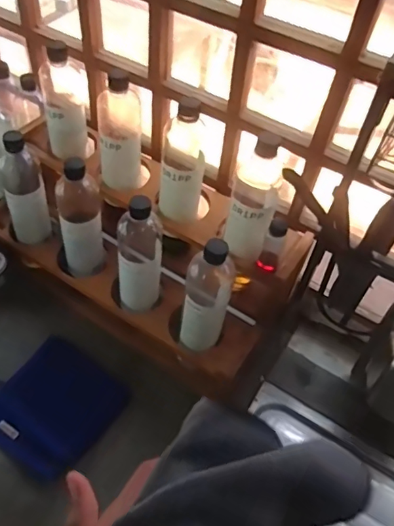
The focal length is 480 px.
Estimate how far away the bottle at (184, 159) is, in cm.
70.7
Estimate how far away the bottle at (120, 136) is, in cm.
73.3
